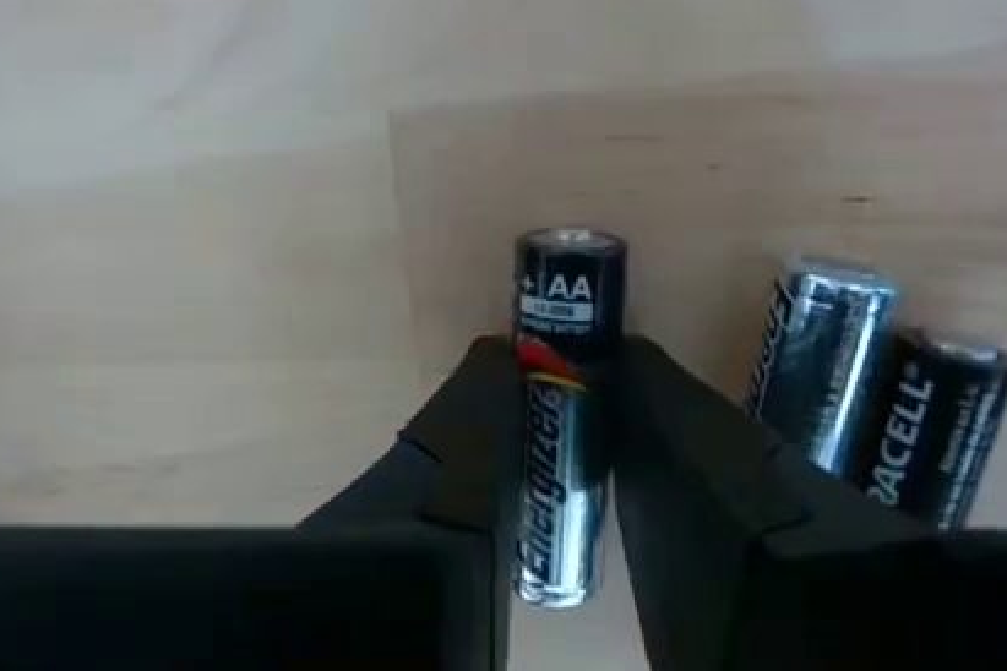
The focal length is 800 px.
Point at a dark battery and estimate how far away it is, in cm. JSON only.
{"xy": [946, 380], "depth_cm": 8.6}
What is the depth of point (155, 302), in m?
0.105
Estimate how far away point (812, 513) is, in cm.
6.1
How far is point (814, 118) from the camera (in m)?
0.089
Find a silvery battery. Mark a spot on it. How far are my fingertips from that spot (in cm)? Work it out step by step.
Where the fingertips would meet: pixel (568, 383), depth ≈ 11.0 cm
Silvery battery: pixel (834, 297), depth ≈ 8.4 cm
Forward = object depth - fingertip depth = 8.4 - 11.0 = -2.6 cm
Right of the fingertips ≈ 2.6 cm
Down from the fingertips ≈ -1.3 cm
Total distance = √(forward² + right² + down²) = √((-2.6)² + 2.6² + (-1.3)²) = 3.9 cm
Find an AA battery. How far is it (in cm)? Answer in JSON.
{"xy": [567, 258], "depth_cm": 9.0}
